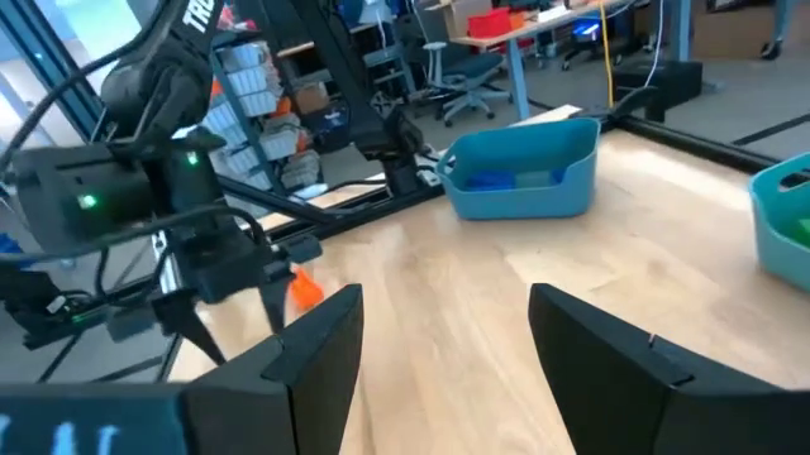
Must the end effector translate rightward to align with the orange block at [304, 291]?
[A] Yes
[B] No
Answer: B
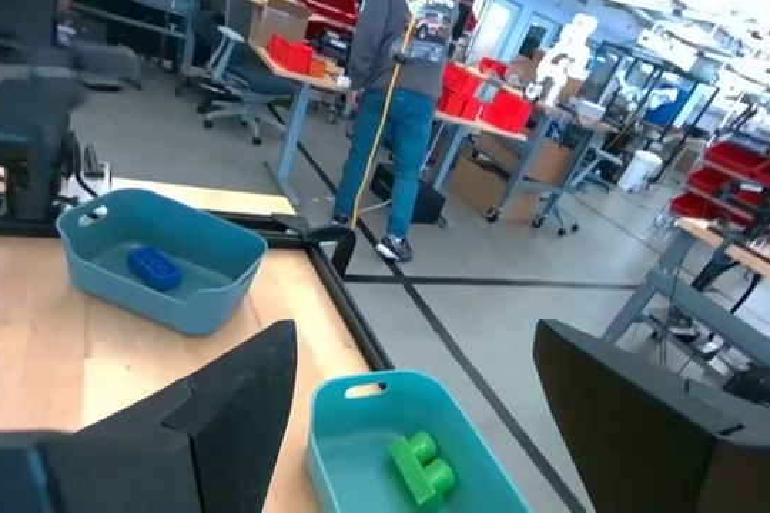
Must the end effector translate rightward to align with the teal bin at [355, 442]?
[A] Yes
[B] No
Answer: B
